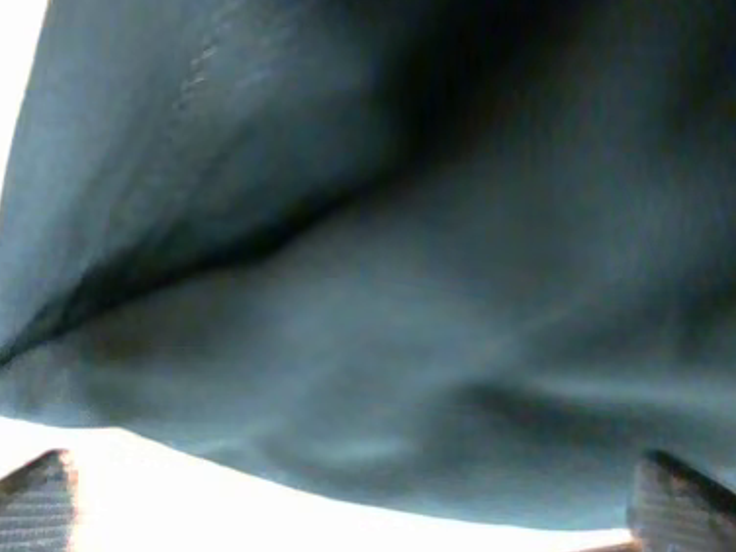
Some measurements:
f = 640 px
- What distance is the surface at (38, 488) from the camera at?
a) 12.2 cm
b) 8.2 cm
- b
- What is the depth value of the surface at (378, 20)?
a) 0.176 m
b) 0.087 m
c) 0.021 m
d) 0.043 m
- b
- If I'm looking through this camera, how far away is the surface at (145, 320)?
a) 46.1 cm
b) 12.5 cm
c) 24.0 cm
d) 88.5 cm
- b
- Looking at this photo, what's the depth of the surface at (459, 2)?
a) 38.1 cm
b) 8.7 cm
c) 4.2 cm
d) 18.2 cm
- b
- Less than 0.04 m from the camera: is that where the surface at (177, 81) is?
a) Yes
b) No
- b
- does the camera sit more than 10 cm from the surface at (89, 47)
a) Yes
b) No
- b
